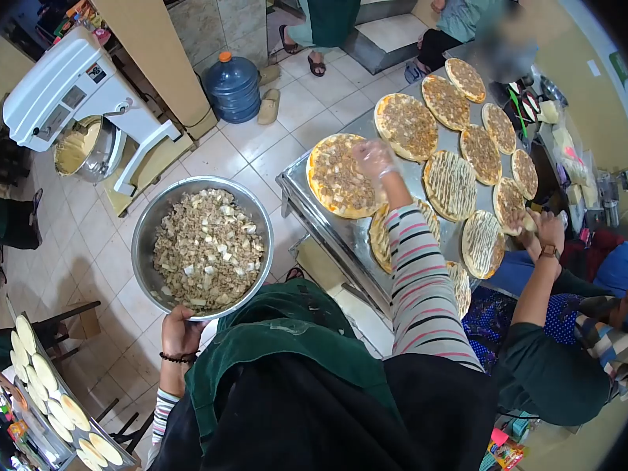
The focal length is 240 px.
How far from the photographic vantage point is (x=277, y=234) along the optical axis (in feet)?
4.15

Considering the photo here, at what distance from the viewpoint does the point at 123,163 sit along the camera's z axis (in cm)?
101.9

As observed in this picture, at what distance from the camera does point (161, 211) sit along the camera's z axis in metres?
0.42

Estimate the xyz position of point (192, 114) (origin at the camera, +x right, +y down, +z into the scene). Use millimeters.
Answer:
(-555, -571, 920)

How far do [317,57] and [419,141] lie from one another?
3.760 ft

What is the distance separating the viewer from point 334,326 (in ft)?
1.45

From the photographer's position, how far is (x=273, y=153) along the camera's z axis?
49.65 inches

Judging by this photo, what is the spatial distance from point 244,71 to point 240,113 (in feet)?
1.02

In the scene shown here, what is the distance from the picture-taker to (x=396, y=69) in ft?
4.46

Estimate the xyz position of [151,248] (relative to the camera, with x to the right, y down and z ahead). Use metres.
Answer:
(-0.317, 0.023, 0.393)

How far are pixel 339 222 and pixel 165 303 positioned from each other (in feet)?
1.65

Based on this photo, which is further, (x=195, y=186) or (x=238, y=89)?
(x=238, y=89)

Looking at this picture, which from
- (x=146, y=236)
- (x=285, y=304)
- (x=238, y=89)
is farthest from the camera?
(x=238, y=89)

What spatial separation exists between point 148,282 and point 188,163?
3.454 feet

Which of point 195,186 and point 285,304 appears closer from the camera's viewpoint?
point 195,186

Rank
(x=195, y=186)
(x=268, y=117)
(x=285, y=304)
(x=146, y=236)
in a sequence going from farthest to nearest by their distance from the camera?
(x=268, y=117), (x=285, y=304), (x=195, y=186), (x=146, y=236)

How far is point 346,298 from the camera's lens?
4.199ft

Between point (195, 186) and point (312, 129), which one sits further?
point (312, 129)

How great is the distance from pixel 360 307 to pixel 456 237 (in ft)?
2.61

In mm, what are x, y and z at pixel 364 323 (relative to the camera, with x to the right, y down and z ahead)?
(296, 500, 1303)

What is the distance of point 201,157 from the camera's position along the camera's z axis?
47.62 inches

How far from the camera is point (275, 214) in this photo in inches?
48.95

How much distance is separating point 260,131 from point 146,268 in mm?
1103
